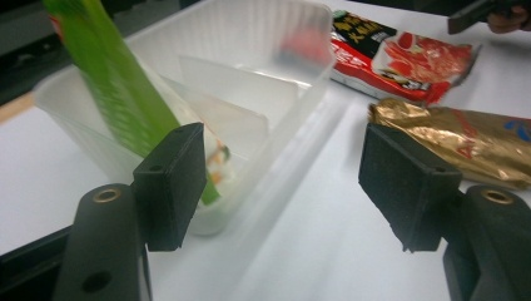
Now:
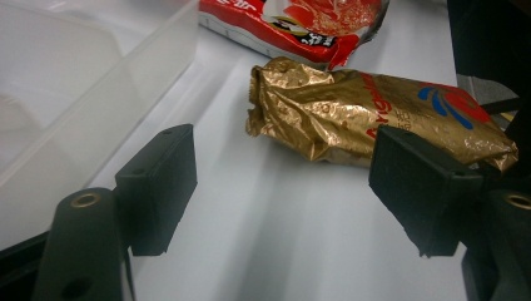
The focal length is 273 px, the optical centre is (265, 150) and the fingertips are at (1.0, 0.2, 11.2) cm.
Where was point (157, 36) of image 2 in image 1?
[313, 86]
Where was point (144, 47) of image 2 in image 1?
[307, 94]
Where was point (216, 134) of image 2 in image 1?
[341, 148]
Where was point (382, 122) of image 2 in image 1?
[469, 143]
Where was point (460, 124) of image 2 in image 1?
out of view
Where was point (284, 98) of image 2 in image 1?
[392, 124]
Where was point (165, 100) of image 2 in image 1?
[306, 125]
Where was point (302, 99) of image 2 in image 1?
[405, 125]
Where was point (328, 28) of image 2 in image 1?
[424, 76]
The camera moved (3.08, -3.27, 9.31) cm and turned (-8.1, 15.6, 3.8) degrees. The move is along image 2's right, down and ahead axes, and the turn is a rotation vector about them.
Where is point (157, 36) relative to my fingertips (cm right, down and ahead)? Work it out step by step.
In image 1: (313, 86)
Lens distortion: small
With the camera's turn undone = (313, 86) rotated by (8.1, -15.6, -3.8) degrees = (233, 43)
Disparity in x = 233 - 157 = 76 px
Pixels from centre = 233 - 265 = -32 px
Depth = (focal length × move right - pixels from centre × move ahead) / disparity = (273 × 3.08 - (-32) × 9.31) / 76 = (840.84 - (-297.92)) / 76 = 1138.76 / 76 = 15.0 cm
Right of the camera = (x - centre x) × depth / focal length = (157 - 265) × 15.0 / 273 = -5.9 cm
Down from the camera = (y - centre y) × depth / focal length = (36 - 150) × 15.0 / 273 = -6.3 cm
From the fingertips = (right, down, depth) - fingertips = (-5.9, -6.3, 15.0) - (1.0, 0.2, 11.2) = (-6.9, -6.5, 3.8) cm
Between the fingers? no
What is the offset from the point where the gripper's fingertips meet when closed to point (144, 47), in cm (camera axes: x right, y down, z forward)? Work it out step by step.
In image 1: (307, 94)
Lens distortion: small
With the camera's turn undone = (307, 94) rotated by (8.1, -15.6, -3.8) degrees = (227, 52)
Disparity in x = 227 - 144 = 83 px
Pixels from centre = 227 - 265 = -38 px
Depth = (focal length × move right - pixels from centre × move ahead) / disparity = (273 × 3.08 - (-38) × 9.31) / 83 = (840.84 - (-353.78)) / 83 = 1194.62 / 83 = 14.4 cm
Right of the camera = (x - centre x) × depth / focal length = (144 - 265) × 14.4 / 273 = -6.4 cm
Down from the camera = (y - centre y) × depth / focal length = (47 - 150) × 14.4 / 273 = -5.4 cm
From the fingertips = (right, down, depth) - fingertips = (-6.4, -5.4, 14.4) - (1.0, 0.2, 11.2) = (-7.4, -5.6, 3.2) cm
Between the fingers? no
